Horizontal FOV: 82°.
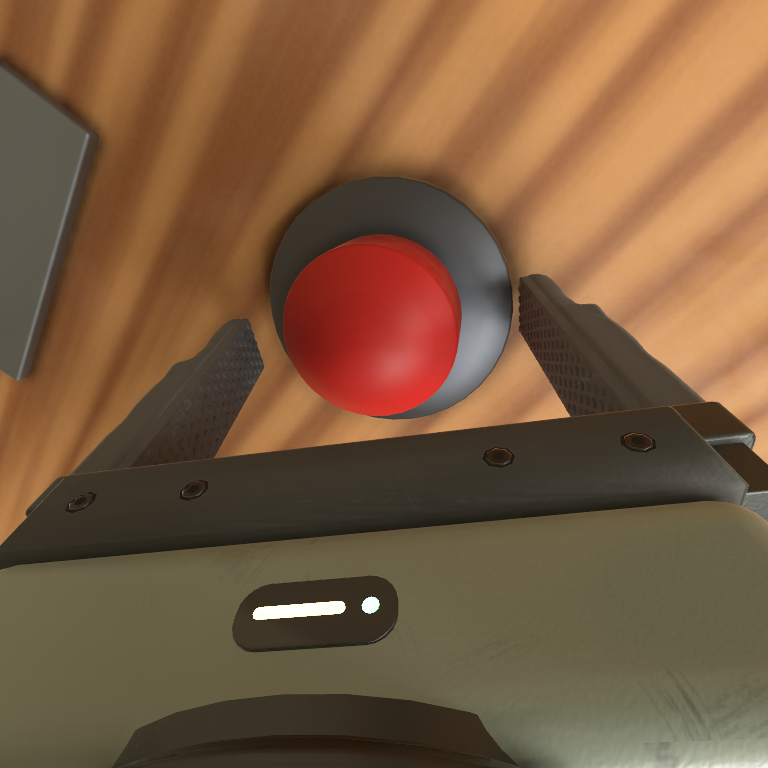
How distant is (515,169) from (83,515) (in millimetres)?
178

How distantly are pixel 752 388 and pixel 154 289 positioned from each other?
0.285 metres

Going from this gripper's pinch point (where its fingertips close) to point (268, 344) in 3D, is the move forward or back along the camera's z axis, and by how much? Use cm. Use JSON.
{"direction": "forward", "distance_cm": 4.4}

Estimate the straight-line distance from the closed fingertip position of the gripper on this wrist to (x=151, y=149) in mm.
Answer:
133

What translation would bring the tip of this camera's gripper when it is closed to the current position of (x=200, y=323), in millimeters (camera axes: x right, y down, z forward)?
(-96, -7, 47)

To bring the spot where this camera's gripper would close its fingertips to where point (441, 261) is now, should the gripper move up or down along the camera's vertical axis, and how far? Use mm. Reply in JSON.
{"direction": "up", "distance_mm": 24}

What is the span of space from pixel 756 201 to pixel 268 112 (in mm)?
191

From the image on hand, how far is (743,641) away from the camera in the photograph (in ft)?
0.133

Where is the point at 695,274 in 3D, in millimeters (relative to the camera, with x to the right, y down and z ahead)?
(124, -44, 176)

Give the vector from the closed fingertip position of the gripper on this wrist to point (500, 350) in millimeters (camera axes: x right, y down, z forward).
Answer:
(51, 10, 8)

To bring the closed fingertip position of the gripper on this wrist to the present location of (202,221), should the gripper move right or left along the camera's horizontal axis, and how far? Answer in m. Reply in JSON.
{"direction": "left", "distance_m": 0.086}

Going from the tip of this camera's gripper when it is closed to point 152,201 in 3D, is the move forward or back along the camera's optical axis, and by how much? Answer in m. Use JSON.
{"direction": "forward", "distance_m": 0.024}

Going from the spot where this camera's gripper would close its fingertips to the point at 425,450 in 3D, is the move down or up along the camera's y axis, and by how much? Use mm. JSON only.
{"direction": "down", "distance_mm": 36}

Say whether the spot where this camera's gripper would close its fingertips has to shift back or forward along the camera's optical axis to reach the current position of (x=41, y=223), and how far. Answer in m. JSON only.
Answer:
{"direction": "forward", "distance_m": 0.032}

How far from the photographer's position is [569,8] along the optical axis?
5.89 inches

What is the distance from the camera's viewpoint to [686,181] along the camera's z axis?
0.536ft

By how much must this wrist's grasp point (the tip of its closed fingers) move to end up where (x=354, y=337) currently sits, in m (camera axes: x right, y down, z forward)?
(-0.010, 0.009, -0.036)

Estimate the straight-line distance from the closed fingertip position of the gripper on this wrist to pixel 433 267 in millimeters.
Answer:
35

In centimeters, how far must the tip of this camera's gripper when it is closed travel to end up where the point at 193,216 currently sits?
10.7

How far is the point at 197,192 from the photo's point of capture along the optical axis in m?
0.202
